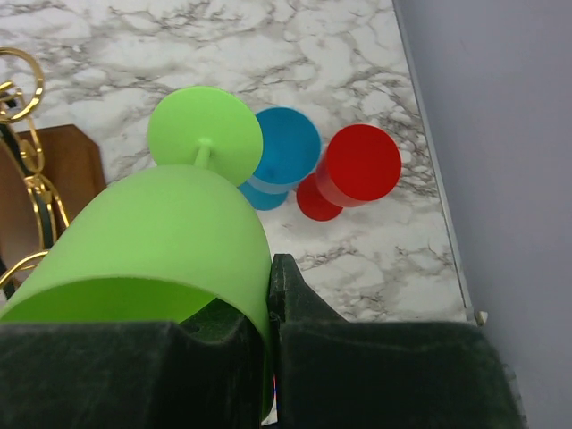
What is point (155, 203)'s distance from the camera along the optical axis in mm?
101

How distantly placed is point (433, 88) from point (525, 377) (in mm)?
461

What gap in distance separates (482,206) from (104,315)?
532 mm

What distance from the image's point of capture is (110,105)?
497 millimetres

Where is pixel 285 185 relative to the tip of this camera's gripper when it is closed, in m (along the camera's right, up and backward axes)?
(0.005, 0.049, -0.203)

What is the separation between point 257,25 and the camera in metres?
0.555

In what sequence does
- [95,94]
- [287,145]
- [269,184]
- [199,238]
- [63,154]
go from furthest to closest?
[95,94] → [63,154] → [287,145] → [269,184] → [199,238]

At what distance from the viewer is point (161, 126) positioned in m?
0.217

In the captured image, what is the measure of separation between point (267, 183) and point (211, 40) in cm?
32.3

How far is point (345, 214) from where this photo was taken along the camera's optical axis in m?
0.523

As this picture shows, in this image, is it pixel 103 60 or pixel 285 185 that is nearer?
pixel 285 185

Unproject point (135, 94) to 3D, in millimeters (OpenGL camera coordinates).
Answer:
(-220, 176, -505)

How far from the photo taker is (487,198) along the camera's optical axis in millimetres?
507

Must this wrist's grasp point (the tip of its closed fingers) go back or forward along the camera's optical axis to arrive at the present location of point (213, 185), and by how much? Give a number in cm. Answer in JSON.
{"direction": "back", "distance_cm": 2.9}

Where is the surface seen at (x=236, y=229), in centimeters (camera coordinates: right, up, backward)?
(-1.6, -0.4, -10.7)

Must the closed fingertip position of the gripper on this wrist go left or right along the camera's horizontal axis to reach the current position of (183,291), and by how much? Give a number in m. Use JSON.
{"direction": "left", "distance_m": 0.035}

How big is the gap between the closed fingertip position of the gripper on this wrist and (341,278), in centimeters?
37.3

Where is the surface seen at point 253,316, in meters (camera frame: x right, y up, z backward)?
(-0.008, -0.024, -0.085)

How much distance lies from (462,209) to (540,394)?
0.274m

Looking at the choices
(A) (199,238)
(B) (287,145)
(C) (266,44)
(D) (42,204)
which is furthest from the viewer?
(C) (266,44)

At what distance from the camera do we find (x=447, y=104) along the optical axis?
562mm

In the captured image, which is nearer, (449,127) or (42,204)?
(42,204)

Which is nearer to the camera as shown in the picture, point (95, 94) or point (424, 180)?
point (95, 94)

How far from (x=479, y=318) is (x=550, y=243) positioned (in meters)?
0.172

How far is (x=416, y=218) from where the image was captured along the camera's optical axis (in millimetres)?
539

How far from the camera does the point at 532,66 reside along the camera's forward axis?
40.6 cm

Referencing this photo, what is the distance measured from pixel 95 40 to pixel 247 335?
0.591m
